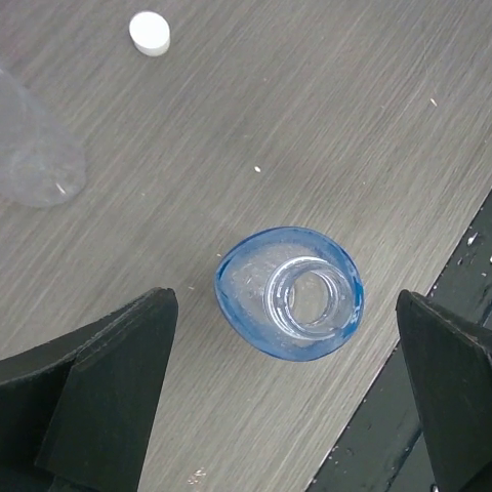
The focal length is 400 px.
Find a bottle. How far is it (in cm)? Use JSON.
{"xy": [288, 286], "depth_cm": 14.7}
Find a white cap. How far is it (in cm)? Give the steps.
Location: (149, 28)
Edges: (130, 33), (169, 33)
Span in the image = 169 - 130 = 39 px
True span ~ 3.0 cm
Distance = focal length * true span / span in the image = 400 * 3.0 / 39 = 30.8 cm
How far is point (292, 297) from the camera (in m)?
0.14
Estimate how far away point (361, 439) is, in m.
0.34
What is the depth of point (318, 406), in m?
0.34
